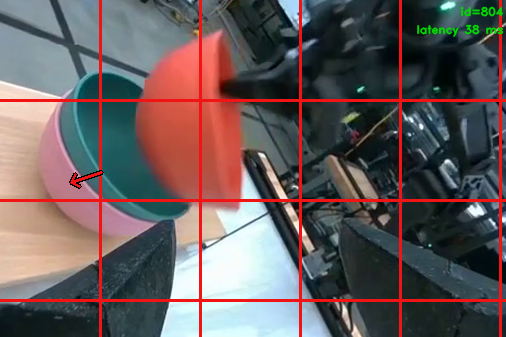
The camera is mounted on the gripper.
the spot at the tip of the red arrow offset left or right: Left by 11 cm
